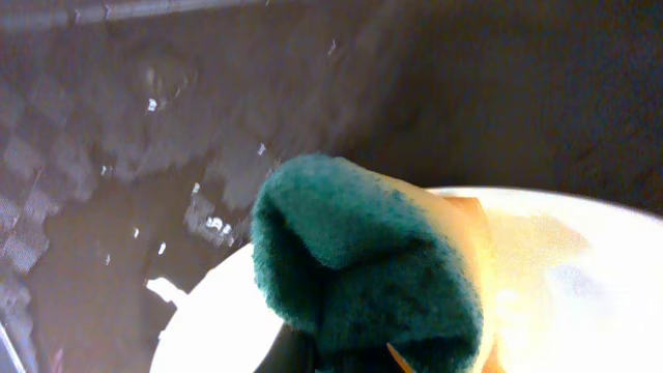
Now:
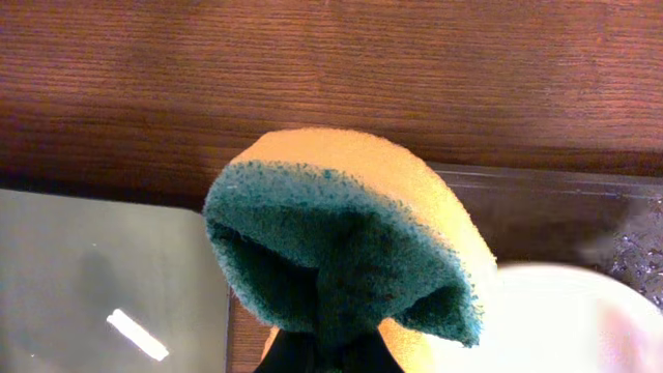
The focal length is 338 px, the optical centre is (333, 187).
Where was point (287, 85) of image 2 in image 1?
out of view
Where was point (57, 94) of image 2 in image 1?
out of view
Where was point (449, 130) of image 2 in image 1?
out of view
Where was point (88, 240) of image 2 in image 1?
out of view
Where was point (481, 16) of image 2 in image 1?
out of view
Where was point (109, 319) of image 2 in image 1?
out of view
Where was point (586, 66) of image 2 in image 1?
out of view
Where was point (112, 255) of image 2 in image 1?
out of view
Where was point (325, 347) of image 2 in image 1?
on the gripper
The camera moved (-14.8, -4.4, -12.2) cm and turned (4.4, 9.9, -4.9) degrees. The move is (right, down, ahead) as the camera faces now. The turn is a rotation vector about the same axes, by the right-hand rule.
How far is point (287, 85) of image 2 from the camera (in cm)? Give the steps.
In image 1: out of view, so can't triangulate
Estimated depth ≈ 19.2 cm
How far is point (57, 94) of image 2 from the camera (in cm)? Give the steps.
In image 1: out of view, so can't triangulate
Estimated depth ≈ 19.5 cm
